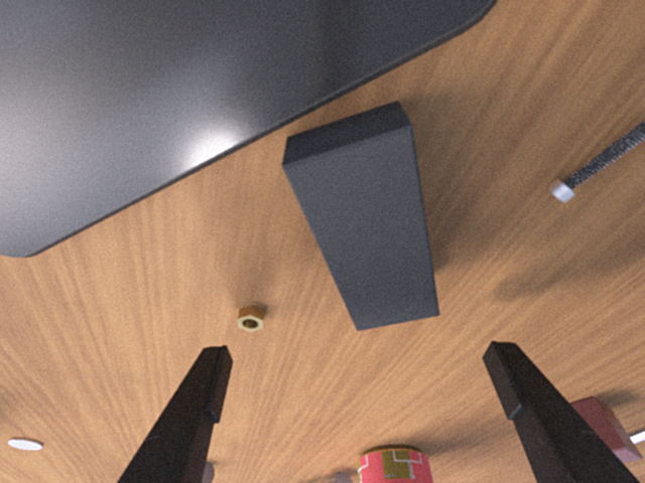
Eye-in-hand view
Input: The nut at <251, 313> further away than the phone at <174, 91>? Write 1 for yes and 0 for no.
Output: 1
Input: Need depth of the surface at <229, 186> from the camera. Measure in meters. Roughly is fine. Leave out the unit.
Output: 0.09
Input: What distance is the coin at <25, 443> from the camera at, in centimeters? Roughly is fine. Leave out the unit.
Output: 22
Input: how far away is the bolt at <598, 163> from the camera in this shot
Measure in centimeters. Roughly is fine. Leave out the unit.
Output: 8
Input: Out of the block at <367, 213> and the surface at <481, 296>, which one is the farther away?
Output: surface at <481, 296>
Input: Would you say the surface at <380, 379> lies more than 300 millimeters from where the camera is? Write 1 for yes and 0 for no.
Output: 0
